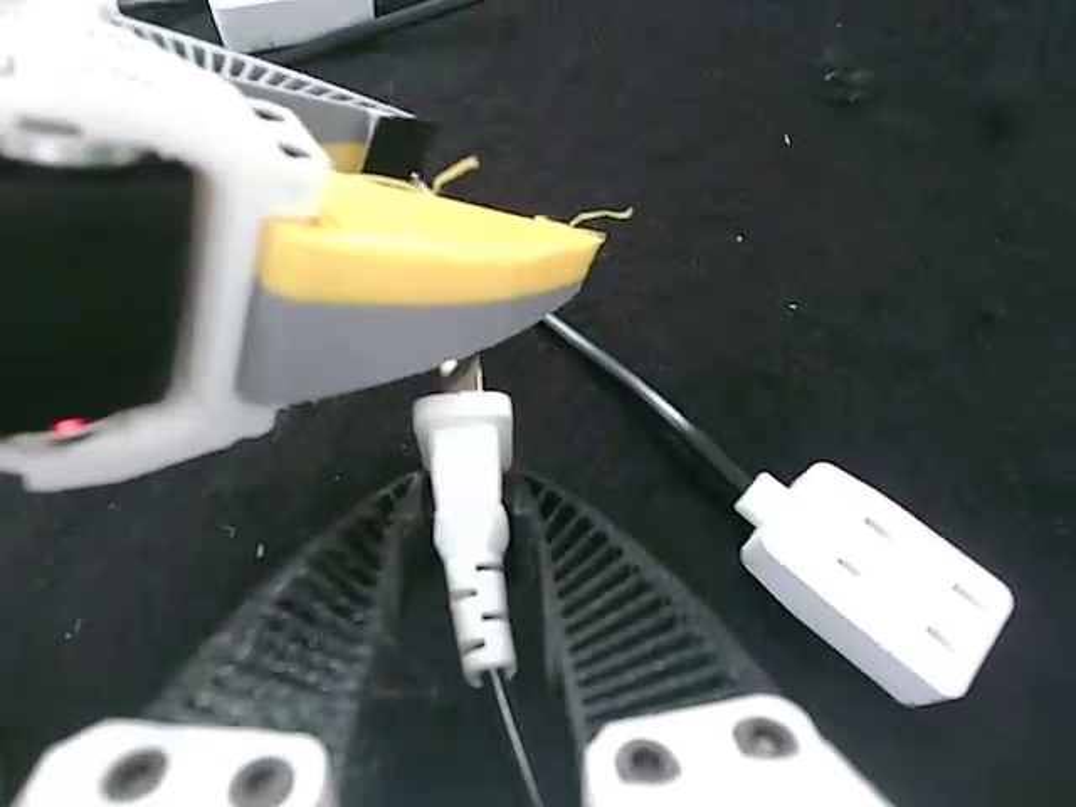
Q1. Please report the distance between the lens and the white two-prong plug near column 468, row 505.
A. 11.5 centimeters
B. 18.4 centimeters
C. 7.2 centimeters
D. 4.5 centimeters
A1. A

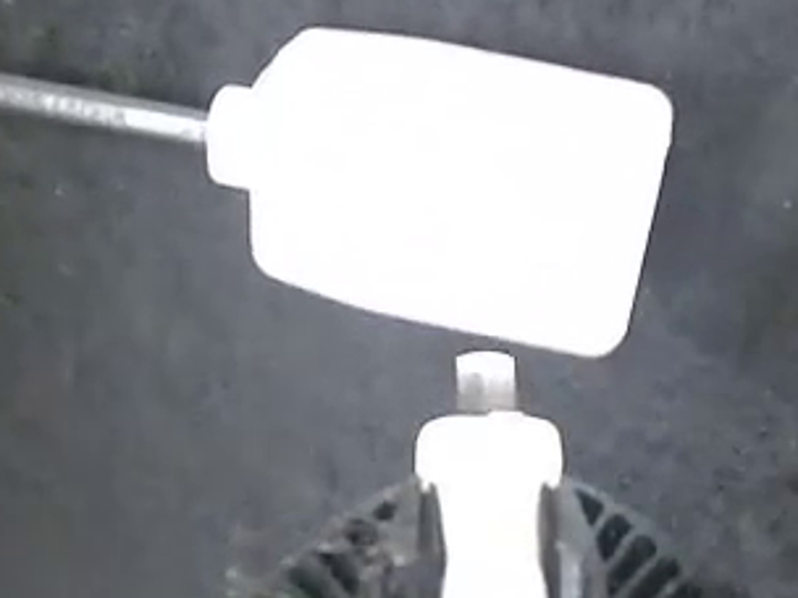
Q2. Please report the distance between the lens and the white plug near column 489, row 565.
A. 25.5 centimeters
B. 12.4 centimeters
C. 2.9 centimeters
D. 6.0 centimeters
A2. B

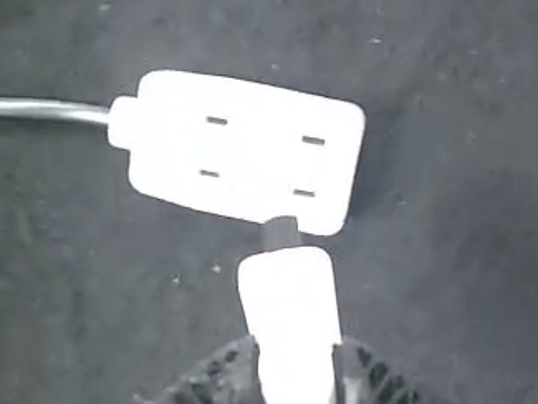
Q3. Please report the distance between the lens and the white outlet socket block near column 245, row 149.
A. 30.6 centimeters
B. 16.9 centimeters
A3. B

